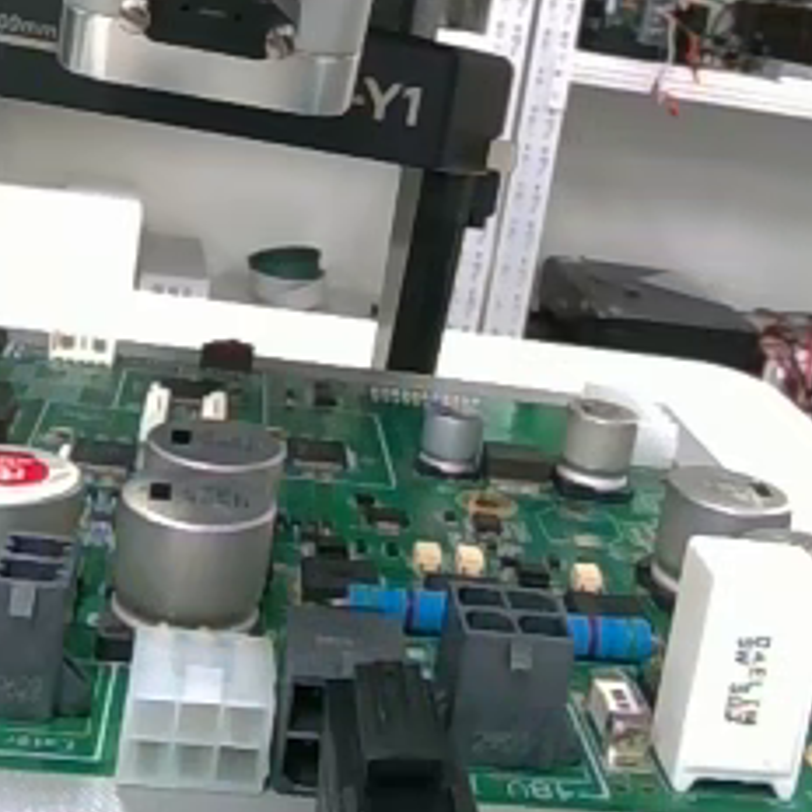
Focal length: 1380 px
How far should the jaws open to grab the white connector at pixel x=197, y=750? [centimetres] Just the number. 1.5
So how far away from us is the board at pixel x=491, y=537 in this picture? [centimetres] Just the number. 21.7
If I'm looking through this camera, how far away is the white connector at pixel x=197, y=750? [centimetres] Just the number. 13.8
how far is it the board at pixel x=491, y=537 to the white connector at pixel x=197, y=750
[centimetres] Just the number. 8.5
